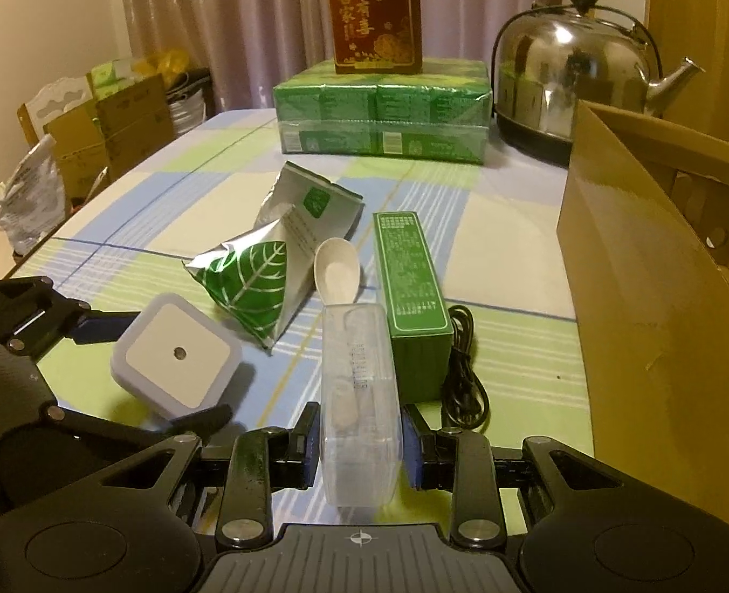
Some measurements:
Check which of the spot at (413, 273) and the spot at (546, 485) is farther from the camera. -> the spot at (413, 273)
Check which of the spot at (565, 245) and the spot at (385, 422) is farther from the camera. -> the spot at (565, 245)
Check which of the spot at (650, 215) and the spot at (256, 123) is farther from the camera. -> the spot at (256, 123)
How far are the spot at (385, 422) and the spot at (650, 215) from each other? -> approx. 0.147m
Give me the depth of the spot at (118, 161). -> approx. 1.024m
